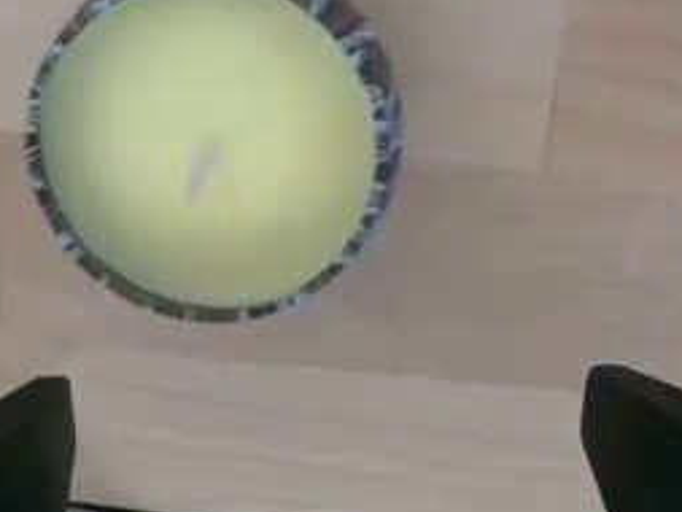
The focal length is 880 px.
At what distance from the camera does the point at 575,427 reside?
0.633 ft

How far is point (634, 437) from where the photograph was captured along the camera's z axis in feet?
0.325

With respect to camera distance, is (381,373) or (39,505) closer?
(39,505)

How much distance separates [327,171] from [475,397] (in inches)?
3.00

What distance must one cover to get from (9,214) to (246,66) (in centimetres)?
8.2

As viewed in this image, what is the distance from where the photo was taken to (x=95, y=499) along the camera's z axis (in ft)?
0.694

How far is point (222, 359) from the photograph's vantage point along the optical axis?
19.5 cm

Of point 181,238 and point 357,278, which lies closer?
point 181,238

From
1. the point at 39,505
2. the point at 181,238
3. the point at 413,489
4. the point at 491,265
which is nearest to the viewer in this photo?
the point at 39,505

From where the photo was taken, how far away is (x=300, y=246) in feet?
0.471

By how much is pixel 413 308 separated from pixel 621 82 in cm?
6.0

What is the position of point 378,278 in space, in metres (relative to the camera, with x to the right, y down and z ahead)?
(0.007, 0.005, 0.185)

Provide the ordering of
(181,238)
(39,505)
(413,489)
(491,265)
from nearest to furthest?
1. (39,505)
2. (181,238)
3. (491,265)
4. (413,489)

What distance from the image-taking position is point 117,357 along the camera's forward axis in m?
0.197

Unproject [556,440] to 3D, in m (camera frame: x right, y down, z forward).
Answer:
(0.046, 0.040, 0.195)

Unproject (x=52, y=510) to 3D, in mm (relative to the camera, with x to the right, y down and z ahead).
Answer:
(-32, 28, 94)

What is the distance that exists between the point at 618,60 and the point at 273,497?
0.121 metres

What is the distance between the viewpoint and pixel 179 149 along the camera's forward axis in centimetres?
14.0

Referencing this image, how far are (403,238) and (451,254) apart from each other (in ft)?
0.034

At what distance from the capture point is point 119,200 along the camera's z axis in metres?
0.145

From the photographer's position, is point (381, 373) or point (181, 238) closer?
point (181, 238)

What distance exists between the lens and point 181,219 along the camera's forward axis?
0.145 m

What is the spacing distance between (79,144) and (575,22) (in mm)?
92
